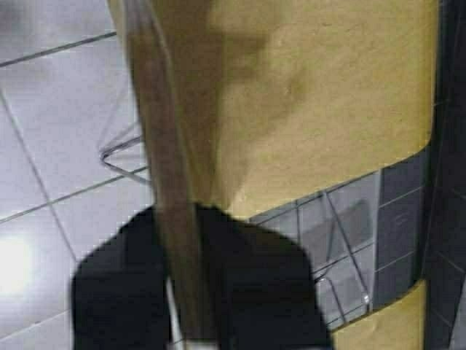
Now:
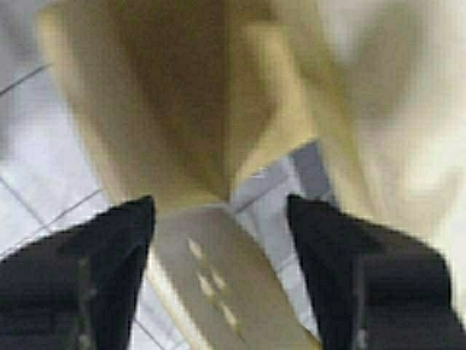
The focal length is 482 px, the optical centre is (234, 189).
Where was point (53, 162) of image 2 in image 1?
[28, 175]
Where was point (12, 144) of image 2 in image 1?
out of view
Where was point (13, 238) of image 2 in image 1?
out of view
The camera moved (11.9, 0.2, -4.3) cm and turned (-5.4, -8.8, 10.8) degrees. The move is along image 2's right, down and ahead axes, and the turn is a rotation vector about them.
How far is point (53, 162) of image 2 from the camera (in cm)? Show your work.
In image 1: (28, 175)
Lens distortion: small
Without the rotation = (28, 175) rotated by (5.4, 8.8, -10.8) degrees = (107, 162)
Parallax in x = 107 - 53 = 54 px
Pixels from centre = 107 - 234 = -127 px
Depth = (focal length * move right - pixels from centre * move ahead) / parallax = (482 * 11.9 - (-127) * (-4.3)) / 54 = (5735.8 - 546.1) / 54 = 5189.7 / 54 = 96.1 cm
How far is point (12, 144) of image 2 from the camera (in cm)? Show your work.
In image 1: out of view, so can't triangulate
Depth by eye ~ 92.6 cm
